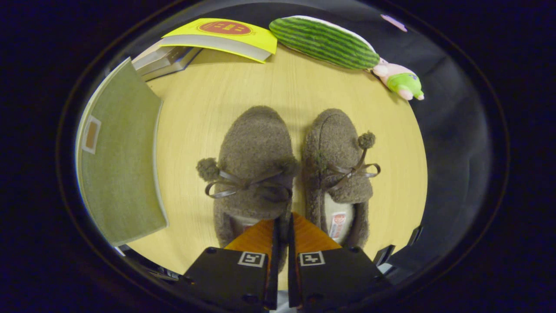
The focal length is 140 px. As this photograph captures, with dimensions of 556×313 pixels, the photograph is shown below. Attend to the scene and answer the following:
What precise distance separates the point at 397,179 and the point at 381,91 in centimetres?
30.4

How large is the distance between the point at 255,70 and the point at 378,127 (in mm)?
301

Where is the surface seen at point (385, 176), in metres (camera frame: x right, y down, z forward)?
(0.211, 0.043, 0.227)

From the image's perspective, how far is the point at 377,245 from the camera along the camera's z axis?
0.19m

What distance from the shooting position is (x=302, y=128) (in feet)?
0.71

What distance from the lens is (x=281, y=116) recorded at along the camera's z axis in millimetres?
214

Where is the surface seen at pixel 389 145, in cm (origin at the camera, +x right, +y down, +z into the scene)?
(24.7, -3.3, 24.8)

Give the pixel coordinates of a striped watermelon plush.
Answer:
[323, 41]

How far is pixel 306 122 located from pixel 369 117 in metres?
0.16

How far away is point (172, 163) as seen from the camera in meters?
0.17

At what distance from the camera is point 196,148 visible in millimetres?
181

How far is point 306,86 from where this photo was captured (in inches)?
9.44

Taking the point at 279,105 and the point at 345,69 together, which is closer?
the point at 279,105

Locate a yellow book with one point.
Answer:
[221, 37]

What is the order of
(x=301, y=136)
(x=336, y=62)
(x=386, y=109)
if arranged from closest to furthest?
(x=301, y=136), (x=336, y=62), (x=386, y=109)

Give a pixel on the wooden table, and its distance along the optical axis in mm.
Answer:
(243, 82), 219 mm

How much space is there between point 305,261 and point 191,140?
0.22 metres

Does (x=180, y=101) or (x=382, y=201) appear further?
(x=382, y=201)

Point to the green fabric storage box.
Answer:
(121, 161)

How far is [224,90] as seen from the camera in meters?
0.21

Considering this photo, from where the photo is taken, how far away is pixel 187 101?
193mm
